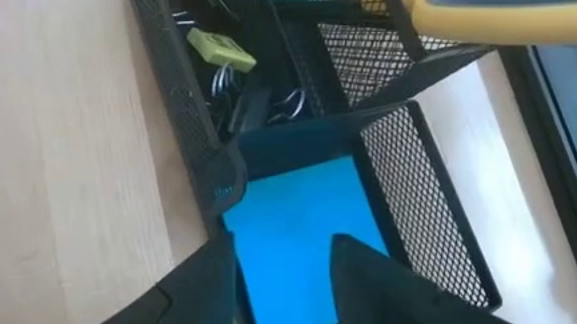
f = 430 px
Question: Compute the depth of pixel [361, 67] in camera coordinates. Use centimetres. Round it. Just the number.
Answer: 20

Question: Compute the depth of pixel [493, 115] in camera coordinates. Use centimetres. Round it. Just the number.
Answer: 34

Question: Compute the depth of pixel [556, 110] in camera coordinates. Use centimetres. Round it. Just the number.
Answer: 34

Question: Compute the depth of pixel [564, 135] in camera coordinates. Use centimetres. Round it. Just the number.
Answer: 34

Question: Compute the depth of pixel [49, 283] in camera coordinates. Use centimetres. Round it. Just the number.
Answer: 16

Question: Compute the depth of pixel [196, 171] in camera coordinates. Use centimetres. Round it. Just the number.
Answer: 19

